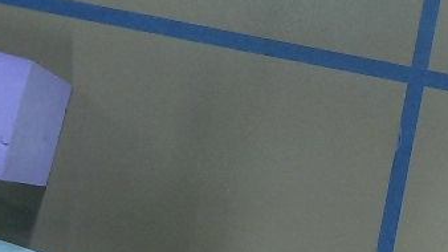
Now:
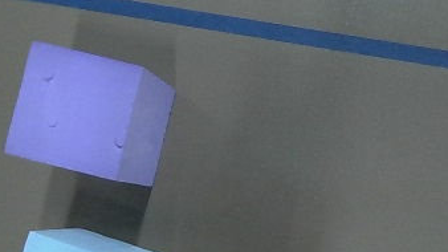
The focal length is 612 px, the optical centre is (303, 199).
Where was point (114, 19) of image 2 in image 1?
[6, 9]
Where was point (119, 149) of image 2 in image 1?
[5, 146]
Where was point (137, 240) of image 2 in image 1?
[29, 243]
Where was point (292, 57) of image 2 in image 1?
[195, 56]
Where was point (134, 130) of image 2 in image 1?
[23, 127]
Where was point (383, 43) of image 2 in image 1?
[288, 44]
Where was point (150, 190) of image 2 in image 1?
[44, 190]
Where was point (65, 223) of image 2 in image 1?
out of view
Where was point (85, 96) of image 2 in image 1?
out of view
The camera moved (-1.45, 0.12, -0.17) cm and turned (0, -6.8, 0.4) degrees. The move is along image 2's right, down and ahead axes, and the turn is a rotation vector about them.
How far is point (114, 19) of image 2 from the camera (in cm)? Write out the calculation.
Same point in image 1: (6, 9)
Lens distortion: small
With the camera's turn undone = (6, 9) rotated by (0, 6.8, -0.4) degrees = (90, 20)
Shift in x = 90 - 114 = -24 px
Pixels from centre = 90 - 303 = -213 px
Depth = (focal length * move right - pixels from centre * move ahead) / shift = (612 * (-1.45) - (-213) * (-0.17)) / (-24) = (-887.4 - 36.21) / (-24) = -923.61 / (-24) = 38.5 cm
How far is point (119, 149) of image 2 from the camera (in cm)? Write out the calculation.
Same point in image 1: (5, 146)
Lens distortion: small
With the camera's turn undone = (5, 146) rotated by (0, 6.8, -0.4) degrees = (90, 150)
Shift in x = 90 - 119 = -29 px
Pixels from centre = 90 - 303 = -213 px
Depth = (focal length * move right - pixels from centre * move ahead) / shift = (612 * (-1.45) - (-213) * (-0.17)) / (-29) = (-887.4 - 36.21) / (-29) = -923.61 / (-29) = 31.8 cm
